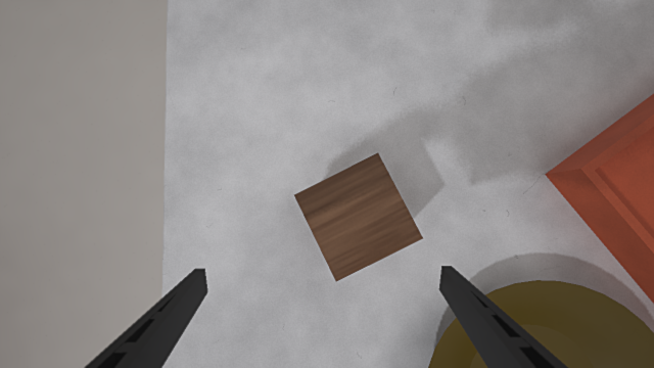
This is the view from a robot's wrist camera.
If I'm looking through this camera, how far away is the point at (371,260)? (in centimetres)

14

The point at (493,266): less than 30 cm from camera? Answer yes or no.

Yes.

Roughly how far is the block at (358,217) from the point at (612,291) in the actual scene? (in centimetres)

18

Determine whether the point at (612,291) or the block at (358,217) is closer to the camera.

block at (358,217)

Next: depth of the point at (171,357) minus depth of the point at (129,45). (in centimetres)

-73

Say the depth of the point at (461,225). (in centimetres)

19

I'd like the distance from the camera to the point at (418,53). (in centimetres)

20

